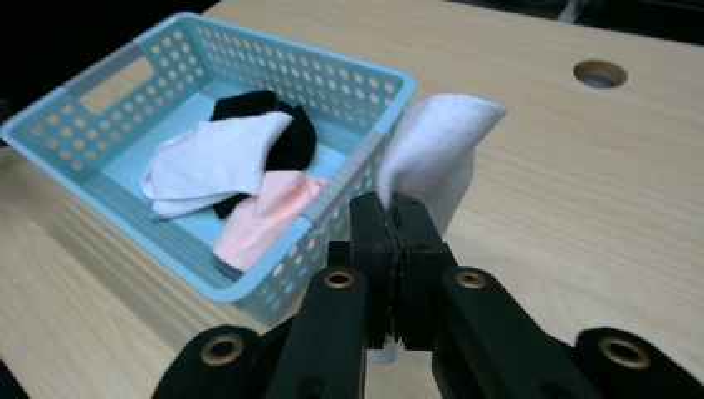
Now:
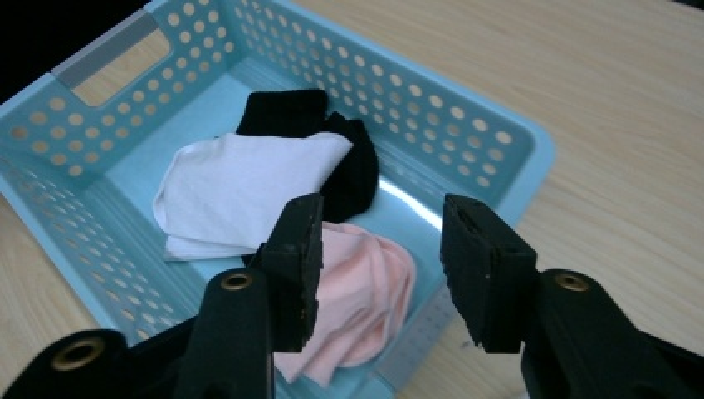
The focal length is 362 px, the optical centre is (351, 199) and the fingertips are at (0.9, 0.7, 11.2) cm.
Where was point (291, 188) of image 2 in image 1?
[248, 148]
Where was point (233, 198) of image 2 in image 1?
[204, 162]
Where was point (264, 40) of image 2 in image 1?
[225, 61]
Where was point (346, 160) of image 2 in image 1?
[289, 129]
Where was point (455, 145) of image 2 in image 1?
[365, 107]
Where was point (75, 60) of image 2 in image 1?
[81, 77]
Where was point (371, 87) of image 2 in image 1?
[302, 77]
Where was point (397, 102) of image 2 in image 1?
[321, 83]
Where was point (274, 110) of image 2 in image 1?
[235, 107]
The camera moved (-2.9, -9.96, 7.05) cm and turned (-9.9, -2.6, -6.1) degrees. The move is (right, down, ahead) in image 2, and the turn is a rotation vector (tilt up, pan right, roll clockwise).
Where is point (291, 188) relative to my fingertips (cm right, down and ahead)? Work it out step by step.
Match in image 1: (248, 148)
Lens distortion: small
With the camera's turn undone = (248, 148) rotated by (9.9, 2.6, 6.1) degrees = (271, 73)
Parallax in y = 73 - 188 = -115 px
Pixels from centre = 73 - 199 = -126 px
Depth = (focal length * move down - pixels from centre * move ahead) / parallax = (362 * (-9.96) - (-126) * 7.05) / (-115) = (-3605.52 - (-888.3)) / (-115) = -2717.22 / (-115) = 23.6 cm
Right of the camera = (x - centre x) * depth / focal length = (291 - 351) * 23.6 / 362 = -3.9 cm
Down from the camera = (y - centre y) * depth / focal length = (188 - 199) * 23.6 / 362 = -0.7 cm
Offset = (right, down, depth) - fingertips = (-3.9, -0.7, 23.6) - (0.9, 0.7, 11.2) = (-4.8, -1.4, 12.4) cm
Between the fingers? no
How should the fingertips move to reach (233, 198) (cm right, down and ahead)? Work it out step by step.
Match in image 1: (204, 162)
Lens distortion: small
With the camera's turn undone = (204, 162) rotated by (9.9, 2.6, 6.1) degrees = (226, 83)
Parallax in y = 83 - 198 = -115 px
Pixels from centre = 83 - 199 = -116 px
Depth = (focal length * move down - pixels from centre * move ahead) / parallax = (362 * (-9.96) - (-116) * 7.05) / (-115) = (-3605.52 - (-817.8)) / (-115) = -2787.72 / (-115) = 24.2 cm
Right of the camera = (x - centre x) * depth / focal length = (233 - 351) * 24.2 / 362 = -7.9 cm
Down from the camera = (y - centre y) * depth / focal length = (198 - 199) * 24.2 / 362 = -0.1 cm
Offset = (right, down, depth) - fingertips = (-7.9, -0.1, 24.2) - (0.9, 0.7, 11.2) = (-8.8, -0.8, 13.0) cm
Between the fingers? no
